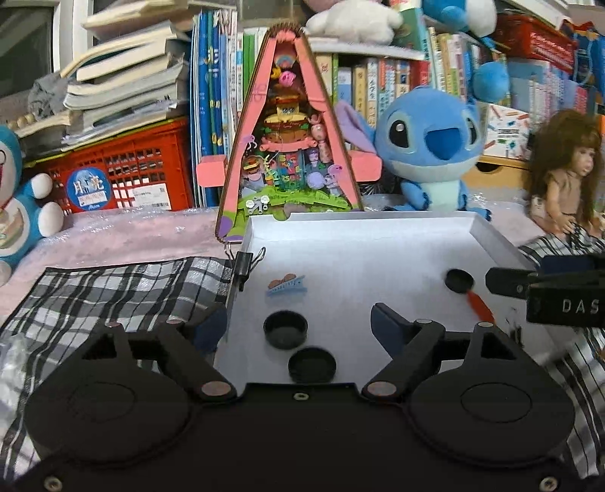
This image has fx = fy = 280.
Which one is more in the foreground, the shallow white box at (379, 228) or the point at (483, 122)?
The shallow white box at (379, 228)

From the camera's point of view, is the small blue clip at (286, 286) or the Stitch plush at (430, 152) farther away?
The Stitch plush

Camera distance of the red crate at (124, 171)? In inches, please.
14.3 in

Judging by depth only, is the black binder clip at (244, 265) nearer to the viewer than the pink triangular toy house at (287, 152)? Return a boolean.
True

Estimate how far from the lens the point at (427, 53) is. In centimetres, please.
35.7 cm

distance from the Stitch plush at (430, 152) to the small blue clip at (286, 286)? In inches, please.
8.7 in

